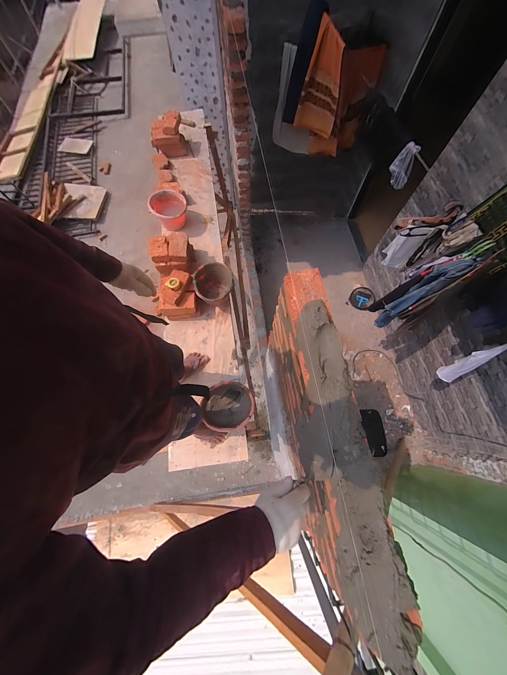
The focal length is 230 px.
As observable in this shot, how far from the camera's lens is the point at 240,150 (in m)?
1.751

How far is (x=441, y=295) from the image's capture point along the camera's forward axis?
1.270 meters

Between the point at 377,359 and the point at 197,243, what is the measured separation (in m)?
2.184

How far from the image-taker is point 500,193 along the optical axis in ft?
4.175

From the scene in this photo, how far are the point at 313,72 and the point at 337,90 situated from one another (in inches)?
7.67

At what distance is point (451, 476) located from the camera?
1677 millimetres

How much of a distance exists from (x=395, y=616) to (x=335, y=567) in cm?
16.3

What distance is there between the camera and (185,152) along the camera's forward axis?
1846 millimetres

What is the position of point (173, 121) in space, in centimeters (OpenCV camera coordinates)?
(-60.1, -161.6, 170.7)

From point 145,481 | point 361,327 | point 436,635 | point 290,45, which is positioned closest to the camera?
point 436,635

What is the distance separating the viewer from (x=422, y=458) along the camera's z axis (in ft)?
6.637

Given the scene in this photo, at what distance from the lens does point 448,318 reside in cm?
175.6

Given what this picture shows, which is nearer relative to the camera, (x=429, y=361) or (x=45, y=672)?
(x=45, y=672)

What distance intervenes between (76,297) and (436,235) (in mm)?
1701

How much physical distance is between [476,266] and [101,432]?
1.641 m

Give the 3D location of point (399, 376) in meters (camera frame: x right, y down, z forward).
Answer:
(1.530, 0.412, 2.399)

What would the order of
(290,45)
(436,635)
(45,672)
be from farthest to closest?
(290,45), (436,635), (45,672)

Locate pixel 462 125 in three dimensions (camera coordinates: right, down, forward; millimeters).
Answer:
(1353, -1373, 1479)

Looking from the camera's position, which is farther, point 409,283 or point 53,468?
point 409,283

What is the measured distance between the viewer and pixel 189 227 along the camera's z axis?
1.667 meters

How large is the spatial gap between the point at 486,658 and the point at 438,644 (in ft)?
0.715

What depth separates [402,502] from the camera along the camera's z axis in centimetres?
141.5
